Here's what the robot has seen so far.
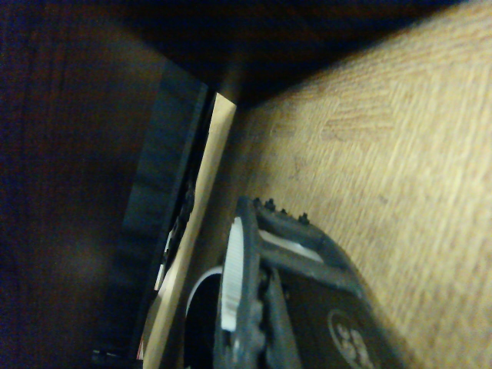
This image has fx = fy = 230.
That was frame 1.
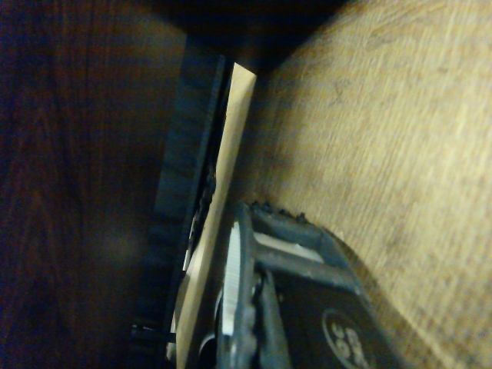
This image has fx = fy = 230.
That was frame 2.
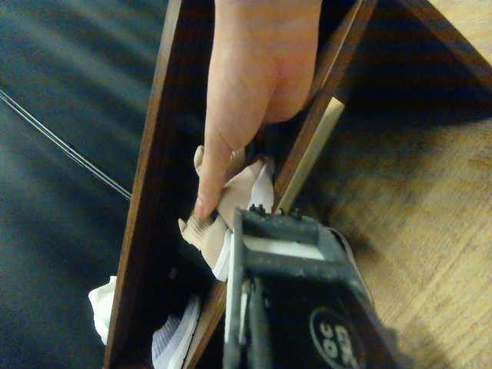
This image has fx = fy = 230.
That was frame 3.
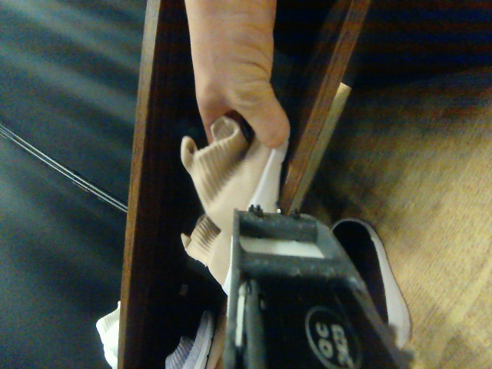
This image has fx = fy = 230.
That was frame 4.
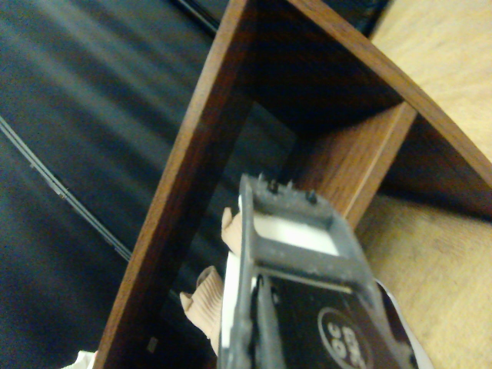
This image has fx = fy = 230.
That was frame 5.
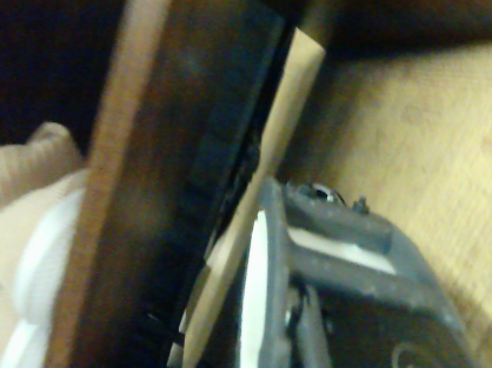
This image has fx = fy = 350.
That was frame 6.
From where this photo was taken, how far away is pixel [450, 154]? In this image, the depth of pixel [450, 154] is roughly 5.3 in.
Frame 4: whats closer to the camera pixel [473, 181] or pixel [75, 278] For pixel [473, 181] versus pixel [75, 278], closer to the camera is pixel [473, 181].
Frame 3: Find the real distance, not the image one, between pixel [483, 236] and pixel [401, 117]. The segment joining pixel [483, 236] and pixel [401, 117] has a length of 6.3 in.
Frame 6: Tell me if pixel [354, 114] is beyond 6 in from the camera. yes
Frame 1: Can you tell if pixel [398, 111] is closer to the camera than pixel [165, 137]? yes
